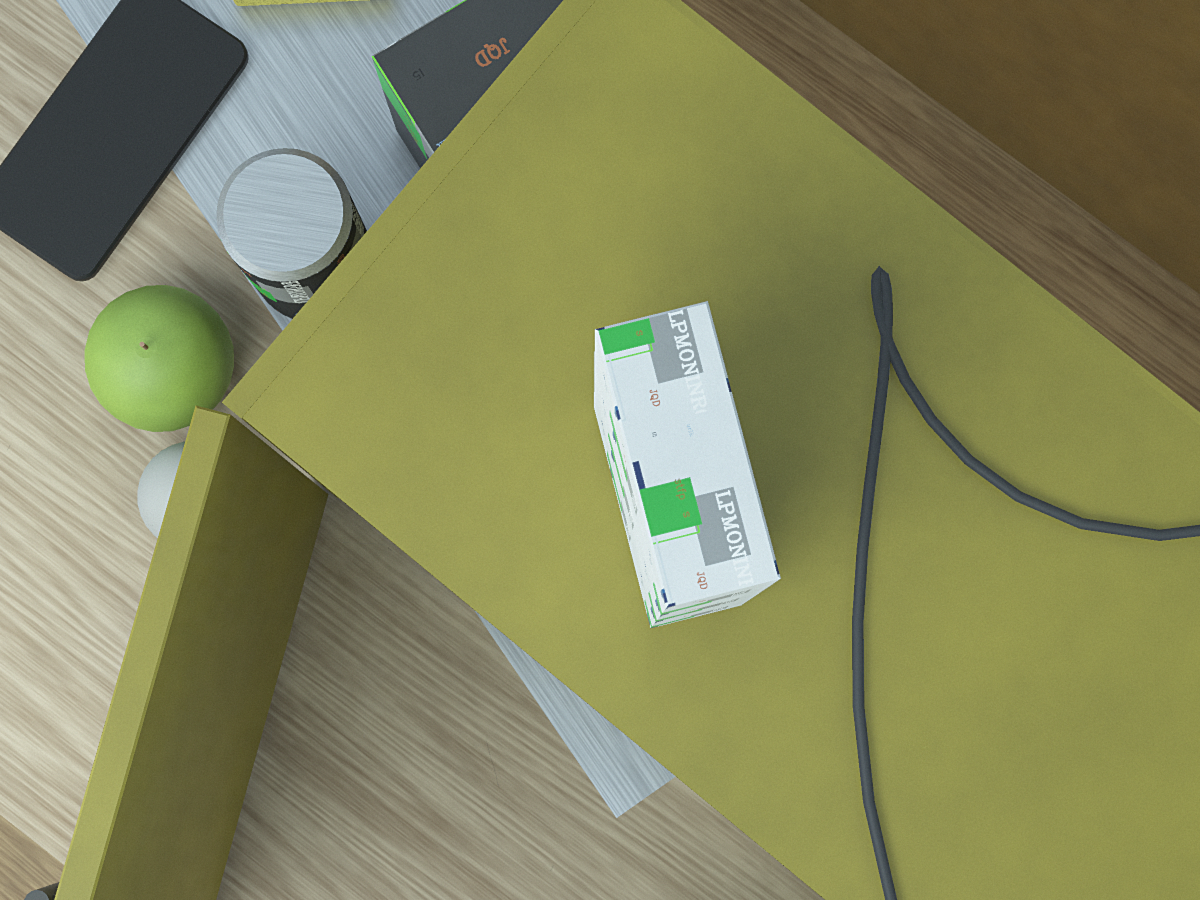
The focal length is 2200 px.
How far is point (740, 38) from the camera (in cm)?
206.6
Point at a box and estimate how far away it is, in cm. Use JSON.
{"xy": [680, 465], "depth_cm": 66.7}
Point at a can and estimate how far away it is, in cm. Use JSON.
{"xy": [287, 224], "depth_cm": 106.2}
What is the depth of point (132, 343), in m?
1.109
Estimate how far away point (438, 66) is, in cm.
105.4
